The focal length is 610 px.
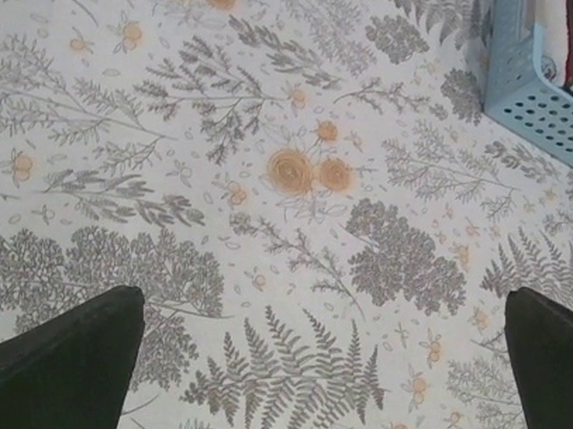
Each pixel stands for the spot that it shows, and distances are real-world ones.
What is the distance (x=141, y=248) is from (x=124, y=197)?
0.04 metres

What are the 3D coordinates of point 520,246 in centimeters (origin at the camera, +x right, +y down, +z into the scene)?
(22.9, 3.2, 57.6)

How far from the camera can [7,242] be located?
1.246ft

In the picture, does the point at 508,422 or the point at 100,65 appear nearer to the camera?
the point at 100,65

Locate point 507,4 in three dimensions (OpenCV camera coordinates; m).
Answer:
(0.238, -0.226, 0.634)

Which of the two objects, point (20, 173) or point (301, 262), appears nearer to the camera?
point (20, 173)

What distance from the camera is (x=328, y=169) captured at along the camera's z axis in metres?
0.50

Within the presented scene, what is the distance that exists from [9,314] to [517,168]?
47.9 centimetres

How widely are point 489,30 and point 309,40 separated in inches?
9.56

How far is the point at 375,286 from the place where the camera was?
1.598 ft

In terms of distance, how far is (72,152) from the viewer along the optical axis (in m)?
0.41

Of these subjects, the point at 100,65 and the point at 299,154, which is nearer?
the point at 100,65

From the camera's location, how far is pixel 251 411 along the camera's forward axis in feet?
1.35

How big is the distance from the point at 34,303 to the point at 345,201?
0.801 ft

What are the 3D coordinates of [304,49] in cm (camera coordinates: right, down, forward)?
(1.7, -14.3, 52.8)

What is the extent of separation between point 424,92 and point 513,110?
0.09 meters

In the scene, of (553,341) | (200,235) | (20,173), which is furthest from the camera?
(200,235)

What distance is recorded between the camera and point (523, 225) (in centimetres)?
58.5

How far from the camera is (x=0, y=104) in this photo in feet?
1.32

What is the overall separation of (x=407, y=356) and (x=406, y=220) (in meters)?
0.12

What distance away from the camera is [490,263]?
551 mm

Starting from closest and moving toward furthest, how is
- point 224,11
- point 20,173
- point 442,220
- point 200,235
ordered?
point 20,173 < point 200,235 < point 224,11 < point 442,220

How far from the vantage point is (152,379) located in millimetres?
392
